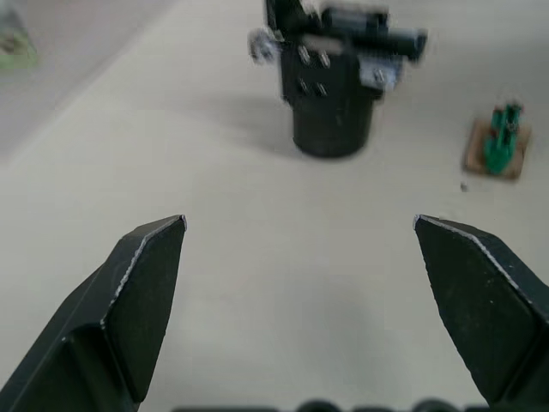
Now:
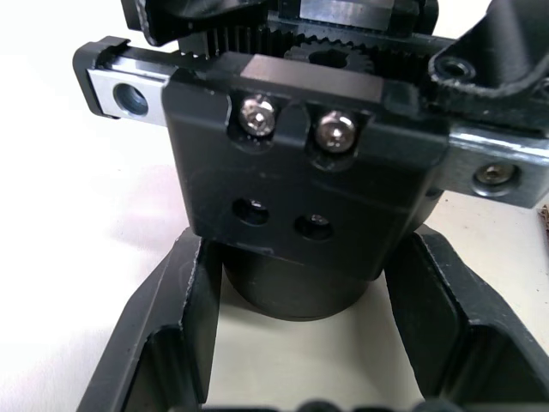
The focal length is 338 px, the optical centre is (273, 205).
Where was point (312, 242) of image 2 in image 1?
[328, 104]
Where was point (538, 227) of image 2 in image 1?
[468, 128]
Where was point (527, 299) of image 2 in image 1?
[446, 157]
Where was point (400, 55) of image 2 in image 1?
[365, 35]
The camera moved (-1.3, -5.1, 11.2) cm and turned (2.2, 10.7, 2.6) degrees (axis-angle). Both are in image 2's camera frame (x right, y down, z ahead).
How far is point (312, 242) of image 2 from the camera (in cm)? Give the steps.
Same point in image 1: (328, 104)
Lens distortion: small
Corrected for the turn = (328, 104) rotated by (-2.2, -10.7, -2.6) degrees = (260, 118)
Parallax in y = 118 − 242 = -124 px
Pixels from centre = 118 − 205 = -87 px
Depth = (focal length × move down − pixels from centre × move ahead) ÷ parallax = (338 × (-5.1) − (-87) × 11.2) ÷ (-124) = (-1723.8 − (-974.4)) ÷ (-124) = -749.4 ÷ (-124) = 6.0 cm
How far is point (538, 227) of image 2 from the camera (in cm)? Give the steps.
Same point in image 1: (468, 128)
Lens distortion: too large to triangulate
Depth by eye ≈ 11.3 cm
